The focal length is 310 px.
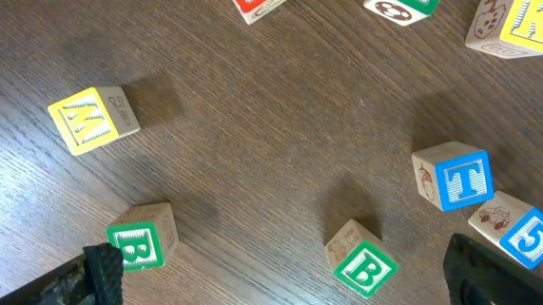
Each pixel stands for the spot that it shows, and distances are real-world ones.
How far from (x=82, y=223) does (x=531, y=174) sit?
31.0 cm

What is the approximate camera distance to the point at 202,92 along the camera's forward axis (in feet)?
0.65

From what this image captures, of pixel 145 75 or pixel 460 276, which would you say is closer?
pixel 460 276

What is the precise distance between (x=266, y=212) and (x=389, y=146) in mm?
93

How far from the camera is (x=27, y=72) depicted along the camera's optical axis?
0.637 ft

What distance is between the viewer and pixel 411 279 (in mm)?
223

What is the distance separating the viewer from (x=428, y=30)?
18.8cm

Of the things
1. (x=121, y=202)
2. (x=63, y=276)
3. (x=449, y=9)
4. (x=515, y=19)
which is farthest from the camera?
(x=121, y=202)

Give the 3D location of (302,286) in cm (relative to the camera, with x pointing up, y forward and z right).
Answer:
(-9.8, 22.5, 2.3)

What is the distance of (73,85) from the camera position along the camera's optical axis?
19.6 cm

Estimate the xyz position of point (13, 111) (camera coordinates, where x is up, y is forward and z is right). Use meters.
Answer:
(0.026, 0.199, -0.167)

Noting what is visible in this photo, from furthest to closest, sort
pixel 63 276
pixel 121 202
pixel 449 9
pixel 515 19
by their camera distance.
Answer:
1. pixel 121 202
2. pixel 449 9
3. pixel 515 19
4. pixel 63 276

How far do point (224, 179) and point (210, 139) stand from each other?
0.03 meters

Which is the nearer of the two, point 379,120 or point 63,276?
point 63,276

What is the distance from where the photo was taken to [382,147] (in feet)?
0.67

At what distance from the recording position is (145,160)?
8.10 inches

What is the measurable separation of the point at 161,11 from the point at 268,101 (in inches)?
3.33

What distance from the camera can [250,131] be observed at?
201 millimetres

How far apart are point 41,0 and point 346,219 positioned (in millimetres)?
238

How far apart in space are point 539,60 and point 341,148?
136 mm

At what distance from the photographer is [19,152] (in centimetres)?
20.5

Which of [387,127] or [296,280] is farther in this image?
[296,280]

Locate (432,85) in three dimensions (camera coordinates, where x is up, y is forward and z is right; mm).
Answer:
(43, 194, 102)
